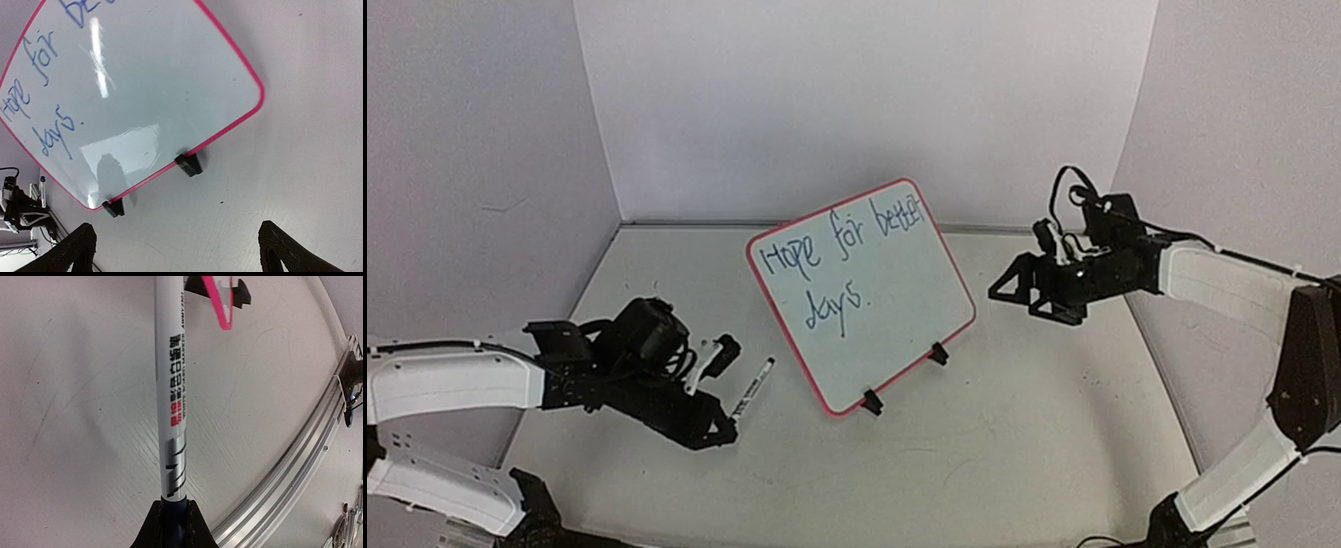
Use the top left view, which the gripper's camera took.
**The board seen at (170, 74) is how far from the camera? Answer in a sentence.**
The distance from the camera to the board seen at (170, 74) is 20.3 cm.

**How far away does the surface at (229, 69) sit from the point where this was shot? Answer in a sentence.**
The camera sees the surface at (229, 69) at a depth of 19.3 cm.

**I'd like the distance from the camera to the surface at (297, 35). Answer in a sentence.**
From where the picture was taken, the surface at (297, 35) is about 20.2 cm away.

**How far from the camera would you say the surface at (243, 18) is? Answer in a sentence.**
The surface at (243, 18) appears at a camera distance of 24.8 cm.

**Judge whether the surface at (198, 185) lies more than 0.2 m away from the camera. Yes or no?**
Yes

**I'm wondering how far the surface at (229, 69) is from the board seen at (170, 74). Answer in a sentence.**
The board seen at (170, 74) and the surface at (229, 69) are 6.3 cm apart.

